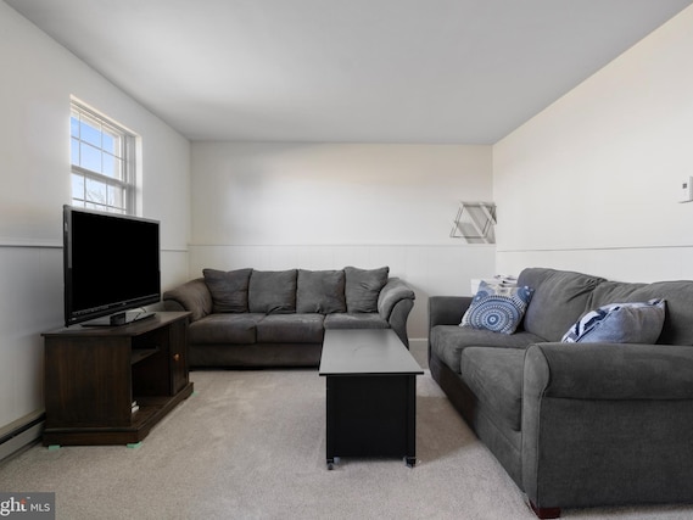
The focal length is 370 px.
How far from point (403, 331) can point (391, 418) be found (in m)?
1.59

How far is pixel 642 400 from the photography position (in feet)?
4.52

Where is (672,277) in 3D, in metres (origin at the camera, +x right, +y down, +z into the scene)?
(1.86, 0.10, 2.05)

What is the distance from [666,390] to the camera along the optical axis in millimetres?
1336

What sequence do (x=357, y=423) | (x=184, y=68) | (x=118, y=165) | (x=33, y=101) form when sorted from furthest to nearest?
1. (x=118, y=165)
2. (x=184, y=68)
3. (x=33, y=101)
4. (x=357, y=423)

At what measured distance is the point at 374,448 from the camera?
1875mm

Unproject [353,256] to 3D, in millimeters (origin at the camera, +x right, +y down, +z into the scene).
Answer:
(91, -43, 4414)

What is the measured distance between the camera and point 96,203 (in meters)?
3.01

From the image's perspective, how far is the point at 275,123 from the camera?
12.4 feet

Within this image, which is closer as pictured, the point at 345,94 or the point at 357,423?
the point at 357,423

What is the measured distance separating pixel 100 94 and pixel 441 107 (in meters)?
2.72

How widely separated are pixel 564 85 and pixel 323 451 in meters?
3.15

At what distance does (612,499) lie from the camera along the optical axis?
1.42 m

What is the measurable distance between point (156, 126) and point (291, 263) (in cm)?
193

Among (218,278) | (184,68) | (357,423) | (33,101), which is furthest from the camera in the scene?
(218,278)

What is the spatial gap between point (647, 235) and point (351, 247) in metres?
2.83

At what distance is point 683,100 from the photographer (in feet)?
6.42

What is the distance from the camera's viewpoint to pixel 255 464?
1900 mm

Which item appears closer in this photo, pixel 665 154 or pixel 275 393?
pixel 665 154

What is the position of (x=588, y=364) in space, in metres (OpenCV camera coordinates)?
(0.90, 0.39, 1.34)

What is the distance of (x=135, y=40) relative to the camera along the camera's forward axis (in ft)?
7.69

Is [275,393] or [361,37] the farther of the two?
[275,393]

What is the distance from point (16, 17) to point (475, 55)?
2.67 meters
